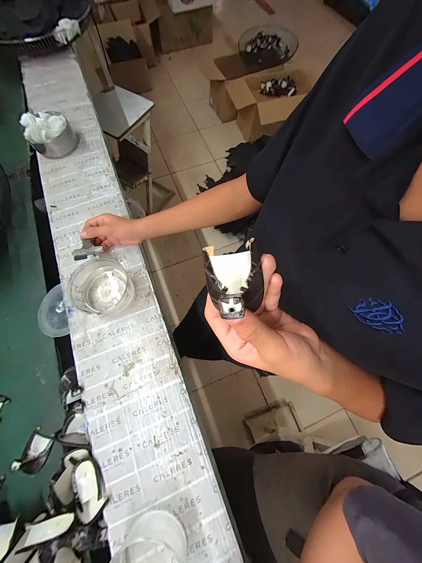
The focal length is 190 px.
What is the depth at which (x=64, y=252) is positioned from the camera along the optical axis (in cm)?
48.3

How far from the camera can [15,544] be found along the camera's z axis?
0.29 meters

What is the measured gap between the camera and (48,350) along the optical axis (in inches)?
16.88

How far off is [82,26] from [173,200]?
0.94 m

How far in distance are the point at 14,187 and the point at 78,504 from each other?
31.18 inches

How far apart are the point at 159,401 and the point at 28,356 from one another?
0.31 meters

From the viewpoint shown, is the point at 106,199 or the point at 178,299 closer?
the point at 106,199

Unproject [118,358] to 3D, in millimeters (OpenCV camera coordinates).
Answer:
(-194, 162, 406)

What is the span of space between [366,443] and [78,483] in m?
0.73

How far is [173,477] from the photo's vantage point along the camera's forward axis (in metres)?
0.35

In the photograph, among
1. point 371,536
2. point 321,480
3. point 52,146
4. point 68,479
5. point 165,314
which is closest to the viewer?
point 371,536

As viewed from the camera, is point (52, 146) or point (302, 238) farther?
point (52, 146)

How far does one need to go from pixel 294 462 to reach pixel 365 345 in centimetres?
46.5

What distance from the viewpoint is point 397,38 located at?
0.15 m

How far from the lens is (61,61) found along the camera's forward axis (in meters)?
0.72

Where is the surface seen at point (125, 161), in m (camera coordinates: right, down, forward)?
(-0.584, -0.817, 1.315)

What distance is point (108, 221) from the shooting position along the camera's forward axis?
43.9 cm

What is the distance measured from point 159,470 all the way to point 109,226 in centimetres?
48.6

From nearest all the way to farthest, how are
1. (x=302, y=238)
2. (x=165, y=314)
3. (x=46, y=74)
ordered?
(x=302, y=238) → (x=46, y=74) → (x=165, y=314)

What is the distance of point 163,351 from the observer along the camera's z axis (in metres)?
0.41

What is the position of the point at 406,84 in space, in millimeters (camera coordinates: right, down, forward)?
(144, -145, 143)

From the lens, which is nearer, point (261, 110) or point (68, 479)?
point (68, 479)

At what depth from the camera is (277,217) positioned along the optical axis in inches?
10.89
